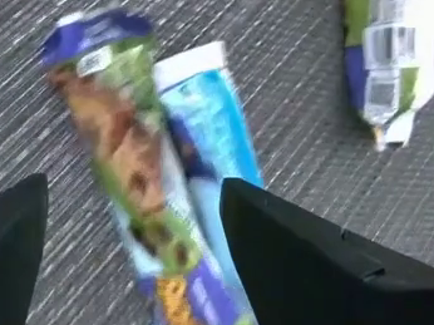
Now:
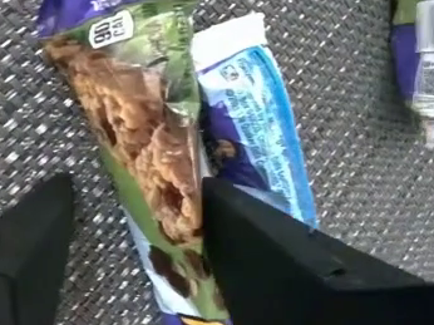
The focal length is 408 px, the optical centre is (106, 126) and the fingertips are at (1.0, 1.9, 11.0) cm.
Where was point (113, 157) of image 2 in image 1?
[97, 154]
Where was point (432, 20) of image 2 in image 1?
[374, 43]
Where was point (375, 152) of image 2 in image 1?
[333, 155]
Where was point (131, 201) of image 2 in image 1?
[111, 186]
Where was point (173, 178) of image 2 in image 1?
[141, 169]
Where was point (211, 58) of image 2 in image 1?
[171, 80]
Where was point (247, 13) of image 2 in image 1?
[209, 42]
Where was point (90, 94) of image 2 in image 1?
[80, 108]
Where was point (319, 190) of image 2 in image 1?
[280, 186]
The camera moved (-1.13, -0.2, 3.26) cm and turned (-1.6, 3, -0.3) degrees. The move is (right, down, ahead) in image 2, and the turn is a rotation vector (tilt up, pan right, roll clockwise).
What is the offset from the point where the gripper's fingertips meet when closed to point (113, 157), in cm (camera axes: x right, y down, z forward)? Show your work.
In image 1: (97, 154)
Lens distortion: small
Without the rotation = (97, 154) rotated by (1.6, -3, 0.3) degrees = (75, 143)
Disparity in x = 75 − 113 = -38 px
Pixels from centre = 75 − 106 = -31 px
Depth = (focal length × move right − pixels from centre × move ahead) ÷ disparity = (408 × (-1.13) − (-31) × 3.26) ÷ (-38) = (-461.04 − (-101.06)) ÷ (-38) = -359.98 ÷ (-38) = 9.5 cm
Right of the camera = (x − centre x) × depth ÷ focal length = (113 − 106) × 9.5 ÷ 408 = 0.2 cm
Down from the camera = (y − centre y) × depth ÷ focal length = (157 − 126) × 9.5 ÷ 408 = 0.7 cm
Offset = (right, down, depth) − fingertips = (0.2, 0.7, 9.5) − (1.0, 1.9, 11.0) = (-0.8, -1.2, -1.5) cm
Would closing now pinch that exact spot? maybe
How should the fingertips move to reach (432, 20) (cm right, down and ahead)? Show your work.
In image 1: (374, 43)
Lens distortion: small
Without the rotation = (374, 43) rotated by (1.6, -3, 0.3) degrees = (346, 35)
Disparity in x = 346 − 432 = -86 px
Pixels from centre = 346 − 106 = 240 px
Depth = (focal length × move right − pixels from centre × move ahead) ÷ disparity = (408 × (-1.13) − 240 × 3.26) ÷ (-86) = (-461.04 − 782.4) ÷ (-86) = -1243.44 ÷ (-86) = 14.5 cm
Right of the camera ≈ 11.8 cm
Down from the camera ≈ -3.8 cm
Offset = (right, down, depth) − fingertips = (11.8, -3.8, 14.5) − (1.0, 1.9, 11.0) = (10.8, -5.7, 3.5) cm
Would closing now pinch that exact spot? no
